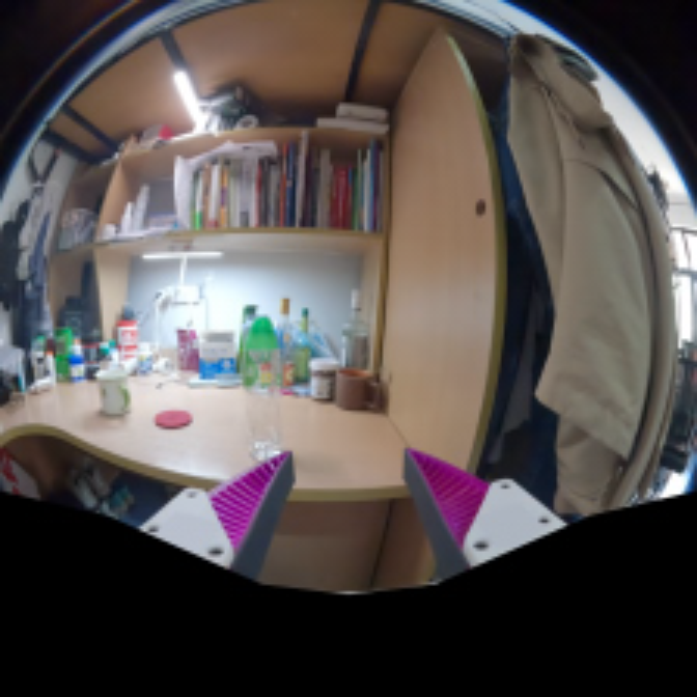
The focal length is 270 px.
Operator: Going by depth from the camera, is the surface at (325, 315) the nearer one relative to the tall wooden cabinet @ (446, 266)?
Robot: no
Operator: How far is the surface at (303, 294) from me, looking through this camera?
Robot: ~104.2 centimeters
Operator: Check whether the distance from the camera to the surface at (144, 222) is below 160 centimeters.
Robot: yes
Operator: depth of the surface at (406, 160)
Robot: ~55.9 centimeters
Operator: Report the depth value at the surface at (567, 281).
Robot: ~18.5 centimeters
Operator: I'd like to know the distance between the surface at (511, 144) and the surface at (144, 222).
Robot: ~110.2 centimeters
